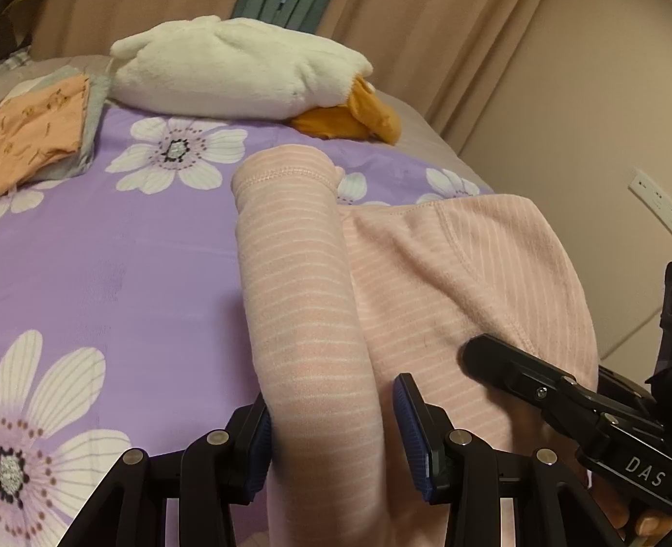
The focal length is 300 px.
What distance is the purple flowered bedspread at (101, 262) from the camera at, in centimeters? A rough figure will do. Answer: 24 centimeters.
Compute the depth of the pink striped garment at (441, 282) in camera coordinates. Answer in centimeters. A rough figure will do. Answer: 14 centimeters.
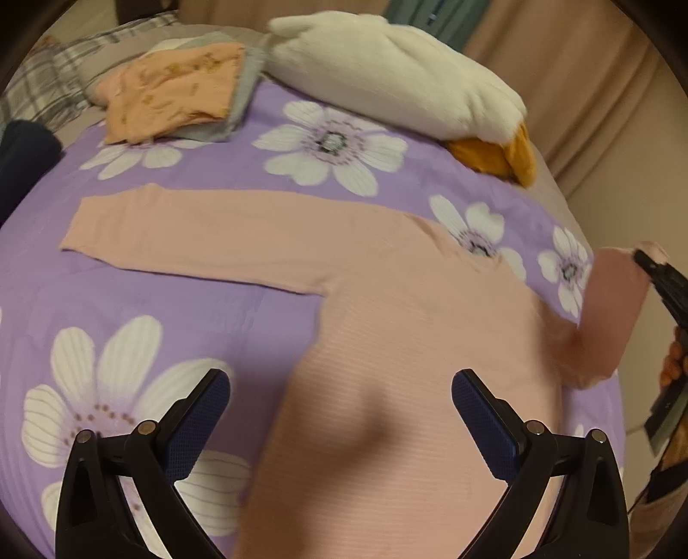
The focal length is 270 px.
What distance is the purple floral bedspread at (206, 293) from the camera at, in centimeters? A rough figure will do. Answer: 23 centimeters.
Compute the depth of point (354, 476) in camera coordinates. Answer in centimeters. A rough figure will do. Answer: 18 centimeters.
